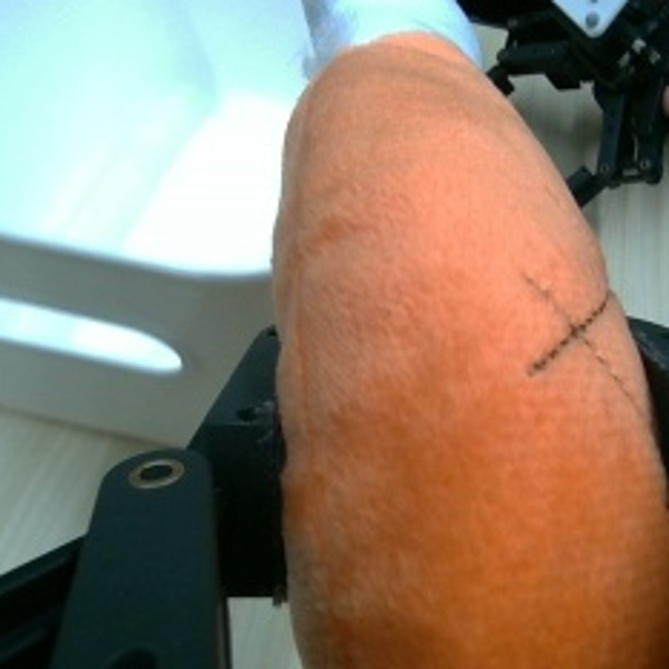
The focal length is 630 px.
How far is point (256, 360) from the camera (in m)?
0.090
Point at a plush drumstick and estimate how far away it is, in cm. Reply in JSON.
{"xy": [483, 535], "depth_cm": 6.3}
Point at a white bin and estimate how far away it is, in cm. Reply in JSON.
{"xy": [44, 119], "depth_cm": 30.9}
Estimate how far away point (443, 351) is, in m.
0.070
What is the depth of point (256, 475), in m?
0.074
